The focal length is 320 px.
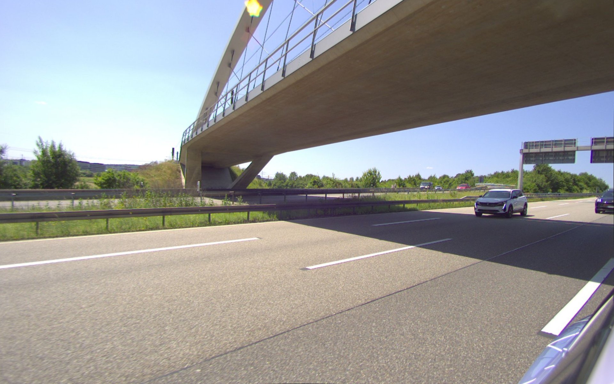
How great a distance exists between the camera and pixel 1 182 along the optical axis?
23963mm

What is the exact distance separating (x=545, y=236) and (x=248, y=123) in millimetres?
17097

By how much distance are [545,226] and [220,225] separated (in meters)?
13.4

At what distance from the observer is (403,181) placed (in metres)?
71.4

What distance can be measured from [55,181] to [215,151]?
1625cm

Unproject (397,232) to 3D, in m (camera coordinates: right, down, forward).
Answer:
(3.28, 1.49, 11.03)

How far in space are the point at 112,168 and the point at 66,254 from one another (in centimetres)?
2483

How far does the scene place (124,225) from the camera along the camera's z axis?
12.0 m

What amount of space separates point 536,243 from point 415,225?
486cm

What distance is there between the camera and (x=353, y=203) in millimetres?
20220

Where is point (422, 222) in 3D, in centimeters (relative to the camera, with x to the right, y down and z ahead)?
(555, 151, 1473)

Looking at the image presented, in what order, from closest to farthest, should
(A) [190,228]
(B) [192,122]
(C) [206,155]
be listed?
(A) [190,228], (B) [192,122], (C) [206,155]

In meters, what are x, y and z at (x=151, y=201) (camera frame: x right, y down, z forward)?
(-7.53, 0.62, 15.76)

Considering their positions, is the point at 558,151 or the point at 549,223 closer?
the point at 549,223

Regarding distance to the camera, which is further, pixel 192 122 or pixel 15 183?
pixel 192 122

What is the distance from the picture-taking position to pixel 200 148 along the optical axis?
3614cm

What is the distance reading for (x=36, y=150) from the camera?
83.0ft

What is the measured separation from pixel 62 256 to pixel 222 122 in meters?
16.0

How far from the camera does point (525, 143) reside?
50722mm

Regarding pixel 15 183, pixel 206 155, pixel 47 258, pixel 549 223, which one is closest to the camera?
pixel 47 258

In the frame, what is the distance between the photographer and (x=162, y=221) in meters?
13.0

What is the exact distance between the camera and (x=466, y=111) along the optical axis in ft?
55.5

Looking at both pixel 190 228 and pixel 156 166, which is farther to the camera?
pixel 156 166
